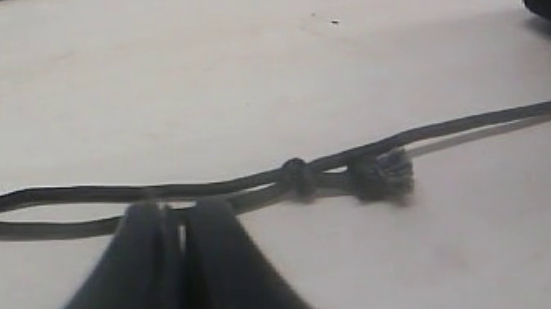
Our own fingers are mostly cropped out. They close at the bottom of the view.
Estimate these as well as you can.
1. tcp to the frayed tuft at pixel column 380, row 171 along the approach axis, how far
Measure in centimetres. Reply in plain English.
Approx. 27.1cm.
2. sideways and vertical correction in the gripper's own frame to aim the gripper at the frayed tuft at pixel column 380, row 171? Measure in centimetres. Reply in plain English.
Move the gripper 10.1cm right and 11.7cm down.
